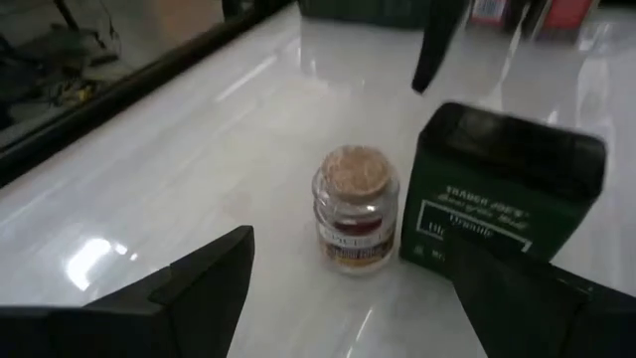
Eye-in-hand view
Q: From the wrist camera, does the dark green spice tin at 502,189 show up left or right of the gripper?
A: right
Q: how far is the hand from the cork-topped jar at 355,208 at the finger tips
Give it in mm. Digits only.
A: 25
